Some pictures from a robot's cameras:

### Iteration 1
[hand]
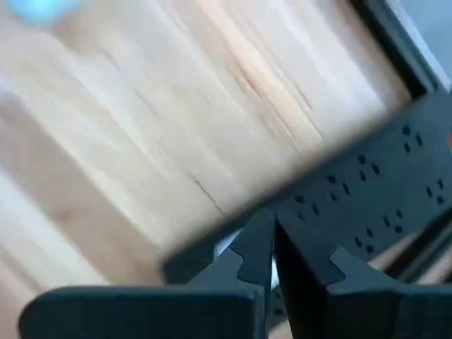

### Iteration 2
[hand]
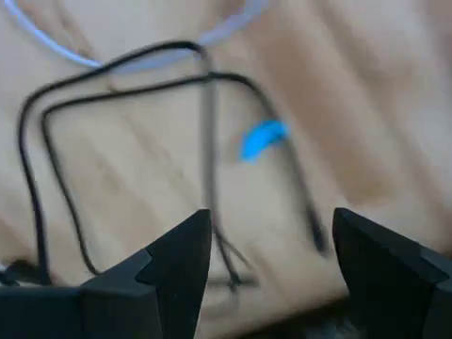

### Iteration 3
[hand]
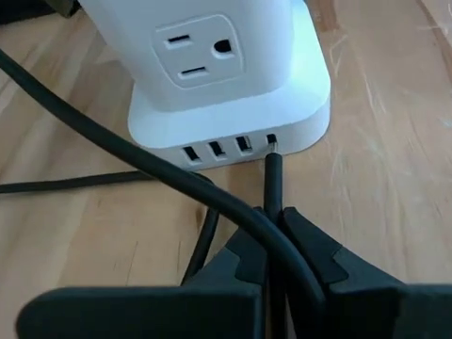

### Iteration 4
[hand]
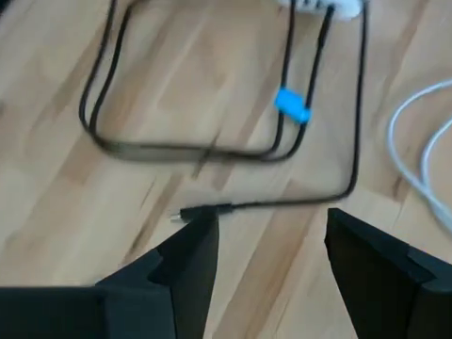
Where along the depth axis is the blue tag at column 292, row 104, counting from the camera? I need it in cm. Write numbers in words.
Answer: twenty-four centimetres
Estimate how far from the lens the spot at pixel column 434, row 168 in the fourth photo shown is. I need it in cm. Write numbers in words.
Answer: twenty-three centimetres
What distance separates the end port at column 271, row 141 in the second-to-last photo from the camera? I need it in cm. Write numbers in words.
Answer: twelve centimetres
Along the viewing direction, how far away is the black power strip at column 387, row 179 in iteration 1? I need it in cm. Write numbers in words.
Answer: twenty-five centimetres
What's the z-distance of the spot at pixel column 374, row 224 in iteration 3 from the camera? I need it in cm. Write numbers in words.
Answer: ten centimetres
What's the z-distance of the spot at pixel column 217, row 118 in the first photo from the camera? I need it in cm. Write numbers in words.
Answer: twenty-seven centimetres
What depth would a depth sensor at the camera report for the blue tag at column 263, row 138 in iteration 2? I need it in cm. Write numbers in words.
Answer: twenty centimetres
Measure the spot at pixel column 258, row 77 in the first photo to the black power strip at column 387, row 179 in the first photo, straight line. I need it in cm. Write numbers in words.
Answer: fifteen centimetres
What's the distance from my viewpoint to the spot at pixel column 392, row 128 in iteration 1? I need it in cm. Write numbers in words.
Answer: twenty-six centimetres
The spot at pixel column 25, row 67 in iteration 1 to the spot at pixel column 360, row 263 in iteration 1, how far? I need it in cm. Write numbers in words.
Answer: twenty-eight centimetres
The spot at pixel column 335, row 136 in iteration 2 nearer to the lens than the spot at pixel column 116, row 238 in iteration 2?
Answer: yep
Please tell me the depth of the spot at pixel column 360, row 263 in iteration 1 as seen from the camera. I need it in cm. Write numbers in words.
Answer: seven centimetres
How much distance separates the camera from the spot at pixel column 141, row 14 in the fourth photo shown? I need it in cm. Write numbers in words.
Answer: twenty-nine centimetres
